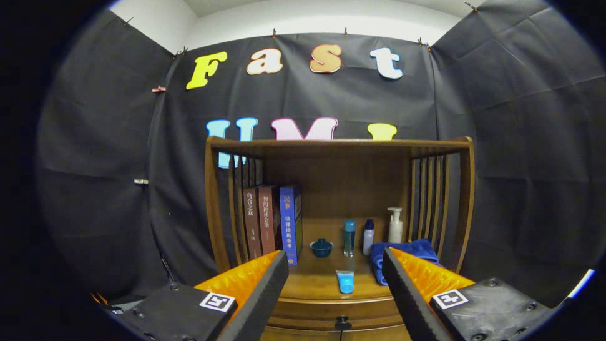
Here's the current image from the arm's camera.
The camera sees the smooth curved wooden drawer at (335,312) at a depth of 34.4 cm.
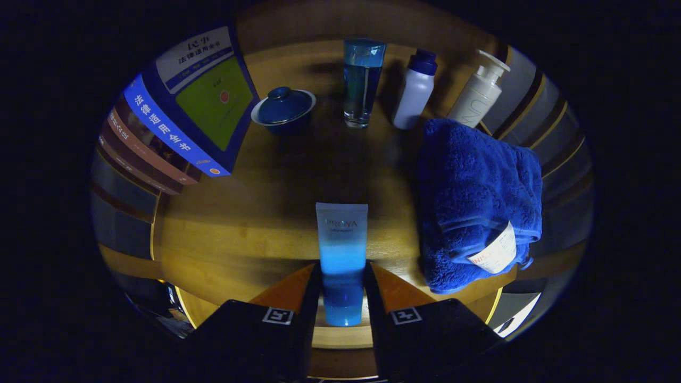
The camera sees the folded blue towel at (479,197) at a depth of 9.3 cm.
